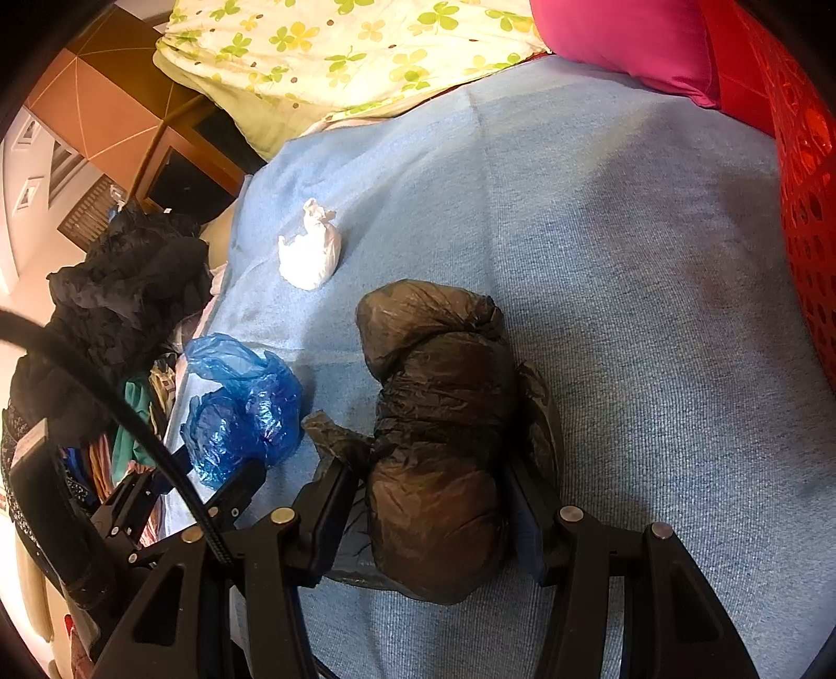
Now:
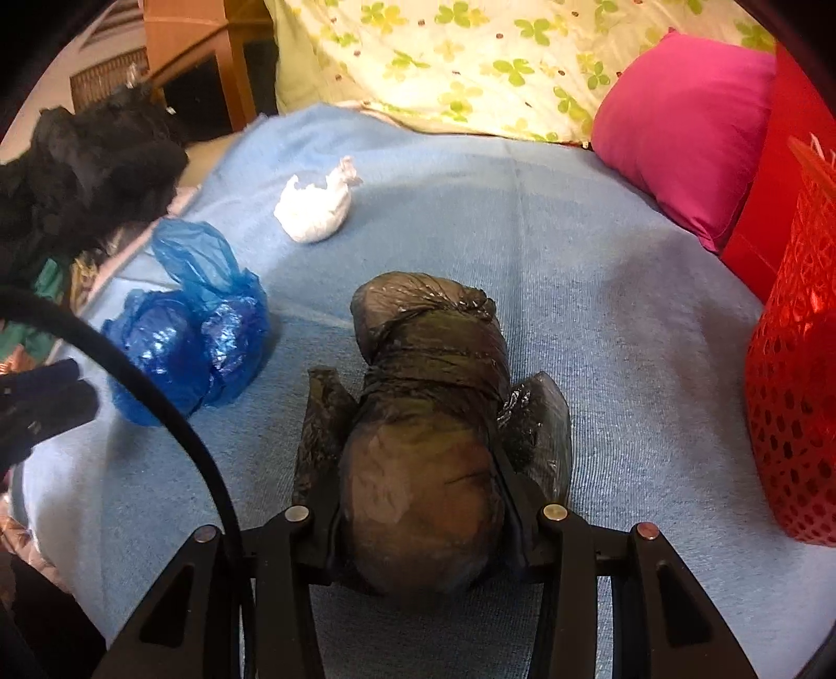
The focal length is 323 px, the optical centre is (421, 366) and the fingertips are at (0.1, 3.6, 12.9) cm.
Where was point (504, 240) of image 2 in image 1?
[477, 206]
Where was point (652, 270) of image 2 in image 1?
[641, 163]
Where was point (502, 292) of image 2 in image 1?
[480, 269]
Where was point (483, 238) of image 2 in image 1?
[457, 214]
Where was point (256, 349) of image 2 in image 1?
[291, 412]
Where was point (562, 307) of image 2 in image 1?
[542, 259]
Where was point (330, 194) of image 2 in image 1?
[315, 236]
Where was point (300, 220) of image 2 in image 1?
[303, 271]
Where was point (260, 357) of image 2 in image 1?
[298, 414]
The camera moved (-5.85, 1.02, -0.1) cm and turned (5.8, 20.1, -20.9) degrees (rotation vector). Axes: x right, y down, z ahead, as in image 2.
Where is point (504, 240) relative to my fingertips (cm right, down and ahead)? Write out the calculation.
In image 1: (477, 206)
Lens distortion: noticeable, but triangulation still works here
Without the rotation = (477, 206) rotated by (-5.8, -20.1, 20.9) degrees = (410, 256)
Disparity in x = 410 - 504 = -94 px
Pixels from centre = 410 - 421 = -11 px
Depth = (focal length · move right - pixels from centre · move ahead) / disparity = (323 · (-5.85) - (-11) · (-0.1)) / (-94) = (-1889.55 - 1.1) / (-94) = -1890.65 / (-94) = 20.1 cm
Right of the camera ≈ 5.7 cm
Down from the camera ≈ -8.6 cm
From the fingertips = (right, down, depth) - fingertips = (5.7, -8.6, 20.1) - (0.1, 3.6, 12.9) = (5.6, -12.2, 7.2) cm
Is that point where the fingertips would close? no
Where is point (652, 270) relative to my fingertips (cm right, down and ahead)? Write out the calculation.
In image 1: (641, 163)
Lens distortion: too large to triangulate
Depth by eye ≈ 18.7 cm
Right of the camera ≈ 17.3 cm
Down from the camera ≈ -7.2 cm
From the fingertips = (right, down, depth) - fingertips = (17.3, -7.2, 18.7) - (0.1, 3.6, 12.9) = (17.2, -10.8, 5.8) cm
Is that point where the fingertips would close? no
